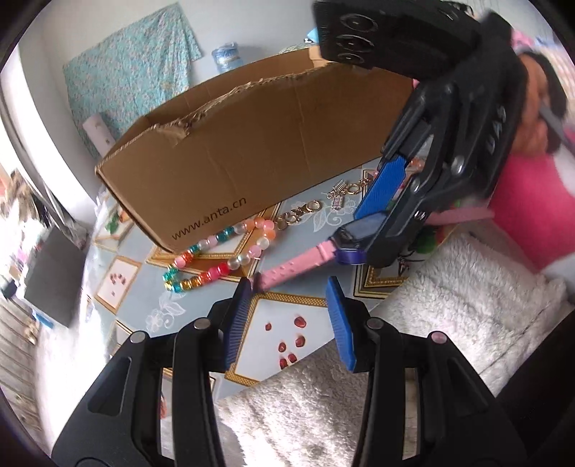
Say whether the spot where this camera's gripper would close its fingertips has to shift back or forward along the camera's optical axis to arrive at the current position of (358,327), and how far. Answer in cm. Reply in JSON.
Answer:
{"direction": "back", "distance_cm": 5.7}

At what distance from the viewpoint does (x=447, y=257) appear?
0.13 m

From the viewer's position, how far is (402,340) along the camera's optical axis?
2.45 inches

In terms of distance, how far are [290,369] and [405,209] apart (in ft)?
0.36

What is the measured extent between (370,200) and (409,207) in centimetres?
6.5

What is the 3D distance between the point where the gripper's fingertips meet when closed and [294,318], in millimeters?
22

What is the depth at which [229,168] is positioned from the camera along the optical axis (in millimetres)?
164

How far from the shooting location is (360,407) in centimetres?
10.3

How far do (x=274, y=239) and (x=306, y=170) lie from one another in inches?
2.65

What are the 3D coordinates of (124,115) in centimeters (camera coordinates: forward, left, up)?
(138.9, 149.7, 102.8)

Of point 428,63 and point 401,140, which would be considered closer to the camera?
point 428,63

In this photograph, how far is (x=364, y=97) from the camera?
0.525 ft

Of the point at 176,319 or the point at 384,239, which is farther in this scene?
the point at 176,319

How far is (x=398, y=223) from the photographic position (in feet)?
0.25

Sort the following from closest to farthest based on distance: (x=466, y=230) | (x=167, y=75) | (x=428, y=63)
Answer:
(x=428, y=63), (x=466, y=230), (x=167, y=75)

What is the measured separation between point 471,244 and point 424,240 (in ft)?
0.15

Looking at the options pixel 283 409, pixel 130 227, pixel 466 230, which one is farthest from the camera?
pixel 130 227

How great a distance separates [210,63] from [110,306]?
2.21m

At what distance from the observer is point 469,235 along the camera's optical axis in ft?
0.44

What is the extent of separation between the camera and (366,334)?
0.230 ft

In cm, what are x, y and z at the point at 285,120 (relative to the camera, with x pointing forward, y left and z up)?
(15.2, 0.2, 8.2)

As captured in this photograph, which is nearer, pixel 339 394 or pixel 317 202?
pixel 339 394

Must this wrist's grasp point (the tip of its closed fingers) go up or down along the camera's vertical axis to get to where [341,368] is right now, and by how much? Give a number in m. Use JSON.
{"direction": "down", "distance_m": 0.059}

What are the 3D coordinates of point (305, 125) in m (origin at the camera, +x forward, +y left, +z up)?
(0.161, -0.013, 0.082)

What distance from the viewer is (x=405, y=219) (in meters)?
0.07

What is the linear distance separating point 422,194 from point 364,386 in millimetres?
132

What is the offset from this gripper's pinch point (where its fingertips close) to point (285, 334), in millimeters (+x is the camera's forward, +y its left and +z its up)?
(-6, 2, -31)
